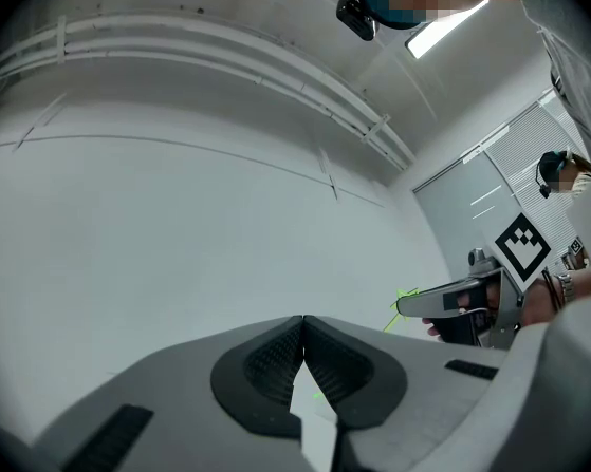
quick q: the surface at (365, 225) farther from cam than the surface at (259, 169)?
yes
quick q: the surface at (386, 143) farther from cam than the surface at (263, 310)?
yes
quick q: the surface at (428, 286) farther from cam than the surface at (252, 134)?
yes
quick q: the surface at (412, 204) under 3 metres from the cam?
yes
